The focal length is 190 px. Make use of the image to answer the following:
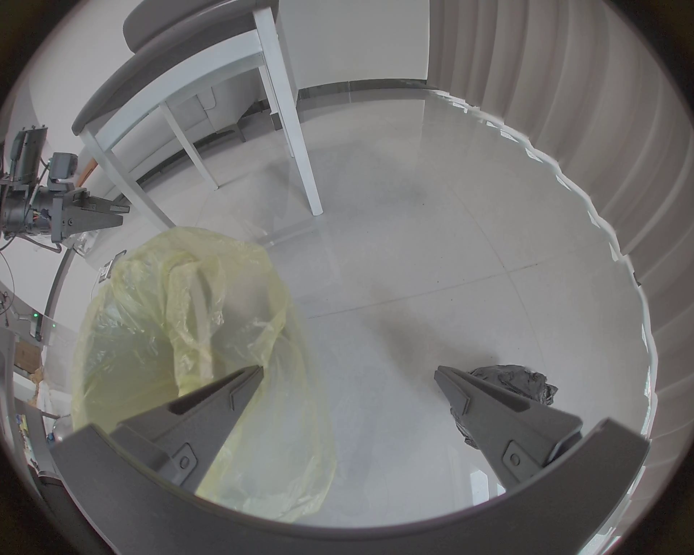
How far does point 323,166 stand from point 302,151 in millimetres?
283

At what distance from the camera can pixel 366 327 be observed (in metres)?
0.31

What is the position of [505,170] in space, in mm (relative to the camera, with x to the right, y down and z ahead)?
(580, -394, 498)

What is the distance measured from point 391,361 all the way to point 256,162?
833 millimetres

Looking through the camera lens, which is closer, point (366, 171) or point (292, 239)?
point (292, 239)

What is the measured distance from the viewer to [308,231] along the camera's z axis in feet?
1.40

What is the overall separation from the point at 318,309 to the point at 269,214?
31.2 centimetres

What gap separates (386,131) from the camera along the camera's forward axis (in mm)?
666

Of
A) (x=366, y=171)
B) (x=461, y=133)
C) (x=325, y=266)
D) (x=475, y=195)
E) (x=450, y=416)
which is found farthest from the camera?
(x=461, y=133)

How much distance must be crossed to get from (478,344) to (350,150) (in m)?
0.69

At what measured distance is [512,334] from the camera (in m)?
0.27

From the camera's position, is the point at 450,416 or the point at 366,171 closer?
the point at 450,416

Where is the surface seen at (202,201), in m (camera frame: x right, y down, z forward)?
(-0.554, -0.295, 0.580)

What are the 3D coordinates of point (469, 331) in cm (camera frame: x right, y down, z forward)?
(21.2, 9.3, 28.5)

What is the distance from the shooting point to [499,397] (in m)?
0.05

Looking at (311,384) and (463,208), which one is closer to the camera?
(311,384)

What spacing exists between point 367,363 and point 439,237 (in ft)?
0.98

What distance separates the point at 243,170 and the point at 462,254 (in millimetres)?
816

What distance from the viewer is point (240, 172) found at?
632 millimetres

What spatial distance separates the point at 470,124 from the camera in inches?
27.96

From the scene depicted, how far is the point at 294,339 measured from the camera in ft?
1.03

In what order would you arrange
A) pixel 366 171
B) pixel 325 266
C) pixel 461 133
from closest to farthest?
pixel 325 266 < pixel 366 171 < pixel 461 133

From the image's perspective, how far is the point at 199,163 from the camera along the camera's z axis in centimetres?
49.3
